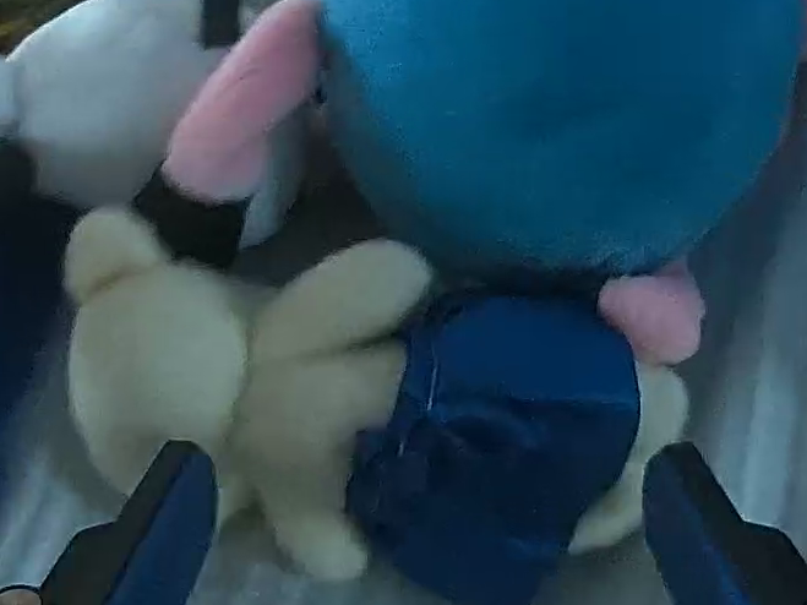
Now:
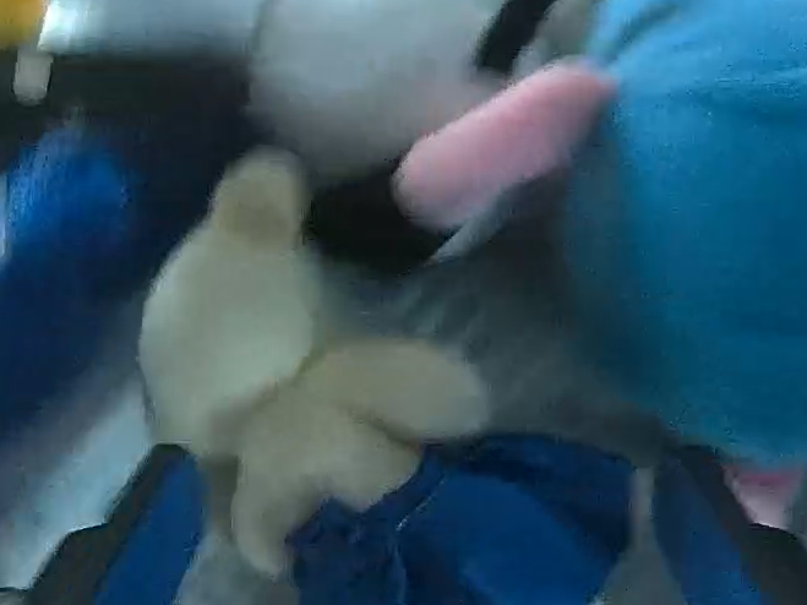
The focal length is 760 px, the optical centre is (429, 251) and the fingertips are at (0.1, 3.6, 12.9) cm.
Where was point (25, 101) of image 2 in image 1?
out of view
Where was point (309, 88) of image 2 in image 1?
[76, 129]
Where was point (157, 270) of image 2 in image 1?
[44, 363]
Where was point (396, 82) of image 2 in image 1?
[143, 93]
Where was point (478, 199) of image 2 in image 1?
[253, 158]
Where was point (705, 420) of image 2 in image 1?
[556, 237]
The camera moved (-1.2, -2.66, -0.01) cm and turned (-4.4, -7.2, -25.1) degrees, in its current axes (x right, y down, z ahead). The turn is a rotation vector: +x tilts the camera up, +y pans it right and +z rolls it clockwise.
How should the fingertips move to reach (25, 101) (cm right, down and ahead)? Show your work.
Match in image 1: out of view, so can't triangulate
Depth: about 12.3 cm
Right of the camera: about -7.4 cm
Down from the camera: about -2.8 cm
Offset = (right, down, depth) - fingertips = (-7.4, -2.8, 12.3) - (0.1, 3.6, 12.9) = (-7.5, -6.4, -0.6) cm
If I closed now, would that point be between the fingertips? no
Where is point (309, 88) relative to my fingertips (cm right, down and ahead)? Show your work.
Match in image 1: (76, 129)
Lens distortion: too large to triangulate
Depth: about 13.8 cm
Right of the camera = (x - centre x) * depth / focal length = (309 - 429) * 13.8 / 760 = -2.2 cm
Down from the camera = (y - centre y) * depth / focal length = (88 - 251) * 13.8 / 760 = -3.0 cm
Offset = (right, down, depth) - fingertips = (-2.2, -3.0, 13.8) - (0.1, 3.6, 12.9) = (-2.3, -6.6, 0.9) cm
If I closed now, would that point be between the fingertips? no
